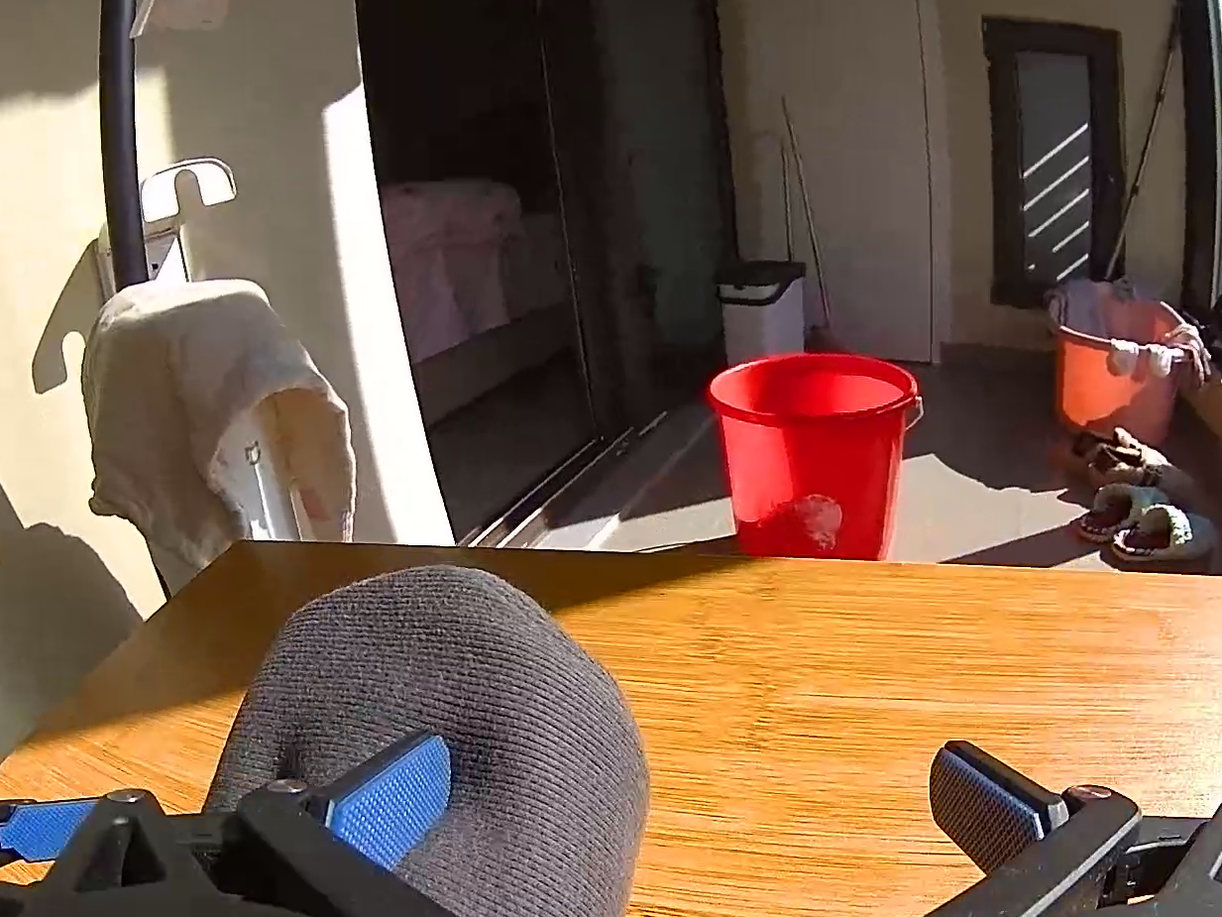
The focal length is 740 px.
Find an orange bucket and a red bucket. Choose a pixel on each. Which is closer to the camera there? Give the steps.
Orange bucket: at (1119, 373), depth ≈ 151.8 cm
Red bucket: at (817, 452), depth ≈ 108.1 cm
Compare the depths: 108.1 < 151.8
Answer: red bucket
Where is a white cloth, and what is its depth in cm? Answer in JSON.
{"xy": [197, 412], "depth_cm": 36.0}
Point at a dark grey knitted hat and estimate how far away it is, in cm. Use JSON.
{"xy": [445, 690], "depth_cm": 13.9}
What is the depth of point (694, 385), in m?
2.119
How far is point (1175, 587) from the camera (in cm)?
27.4
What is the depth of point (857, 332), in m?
2.276
